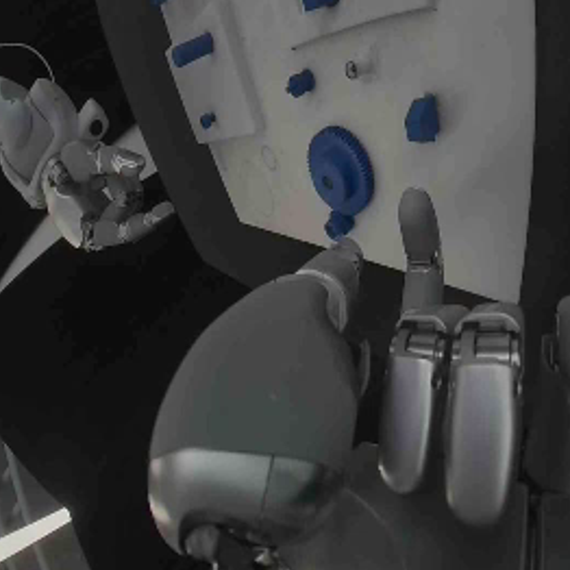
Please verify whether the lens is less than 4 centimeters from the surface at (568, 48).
Nope.

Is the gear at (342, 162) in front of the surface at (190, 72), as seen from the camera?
Yep.

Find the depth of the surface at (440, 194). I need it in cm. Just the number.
17.1

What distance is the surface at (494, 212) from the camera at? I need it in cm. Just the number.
14.4

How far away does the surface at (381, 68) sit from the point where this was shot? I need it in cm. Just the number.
15.7

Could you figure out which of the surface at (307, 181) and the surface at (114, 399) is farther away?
surface at (114, 399)

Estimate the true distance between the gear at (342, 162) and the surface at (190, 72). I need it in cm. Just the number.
21.9

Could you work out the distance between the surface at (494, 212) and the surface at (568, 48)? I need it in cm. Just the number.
8.8

